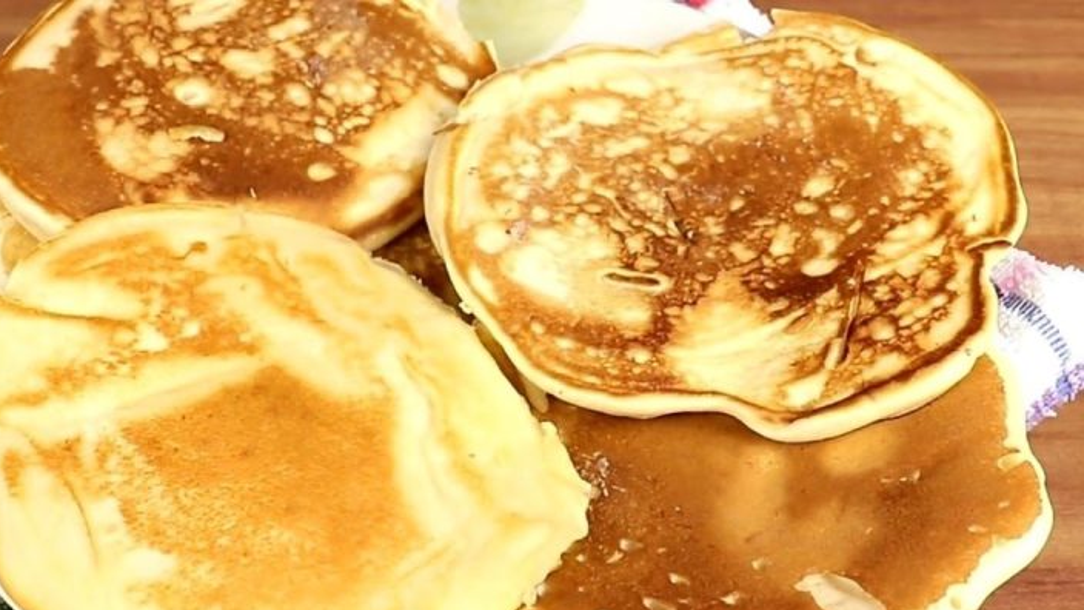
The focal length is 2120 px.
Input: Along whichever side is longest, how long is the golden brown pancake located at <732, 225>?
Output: 4.9in
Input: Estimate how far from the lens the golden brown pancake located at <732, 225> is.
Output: 17.6in
